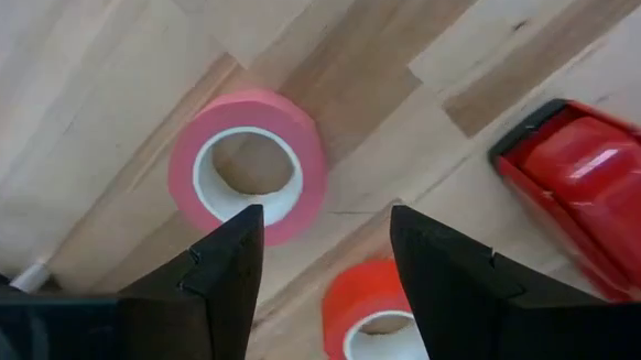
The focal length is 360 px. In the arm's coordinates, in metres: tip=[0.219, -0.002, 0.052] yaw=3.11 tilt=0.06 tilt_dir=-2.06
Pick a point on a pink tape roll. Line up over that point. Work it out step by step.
Pink tape roll: at (250, 164)
Where the gripper would land: (319, 192)
Offset right in the image ≈ -0.028 m
Offset up in the image ≈ 0.003 m
Image right, in the arm's axes = (cos(yaw), sin(yaw)) = (cos(3.11), sin(3.11)) = (-1.000, 0.032)
Image up, in the arm's axes = (-sin(yaw), cos(yaw)) = (-0.032, -1.000)
Move = offset right × image right + offset up × image up = -0.028 × (-1.000, 0.032) + 0.003 × (-0.032, -1.000) = (0.028, -0.004) m
Target = tip + move = (0.219, -0.002) + (0.028, -0.004) = (0.247, -0.006) m
Length of the move = √(0.028² + (-0.004)²) = 0.028 m
Lined up to begin with (within 0.02 m)? 0.028 ≥ 0.02, so no
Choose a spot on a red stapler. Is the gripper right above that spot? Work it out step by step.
Red stapler: at (571, 197)
Where the gripper would land: (319, 192)
Offset right in the image ≈ 0.084 m
Offset up in the image ≈ 0.005 m
Image right, in the arm's axes = (cos(yaw), sin(yaw)) = (cos(3.11), sin(3.11)) = (-1.000, 0.032)
Image up, in the arm's axes = (-sin(yaw), cos(yaw)) = (-0.032, -1.000)
Move = offset right × image right + offset up × image up = 0.084 × (-1.000, 0.032) + 0.005 × (-0.032, -1.000) = (-0.084, -0.002) m
Target = tip + move = (0.219, -0.002) + (-0.084, -0.002) = (0.135, -0.004) m
Length of the move = √((-0.084)² + (-0.002)²) = 0.084 m
Lined up (within 0.02 m)? 0.084 ≥ 0.02, so no
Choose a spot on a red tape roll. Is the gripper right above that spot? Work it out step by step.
Red tape roll: at (372, 307)
Where the gripper would land: (319, 192)
Offset right in the image ≈ 0.026 m
Offset up in the image ≈ -0.058 m
Image right, in the arm's axes = (cos(yaw), sin(yaw)) = (cos(3.11), sin(3.11)) = (-1.000, 0.032)
Image up, in the arm's axes = (-sin(yaw), cos(yaw)) = (-0.032, -1.000)
Move = offset right × image right + offset up × image up = 0.026 × (-1.000, 0.032) + (-0.058) × (-0.032, -1.000) = (-0.024, 0.059) m
Target = tip + move = (0.219, -0.002) + (-0.024, 0.059) = (0.195, 0.057) m
Length of the move = √((-0.024)² + 0.059²) = 0.064 m
Lined up (within 0.02 m)? 0.064 ≥ 0.02, so no
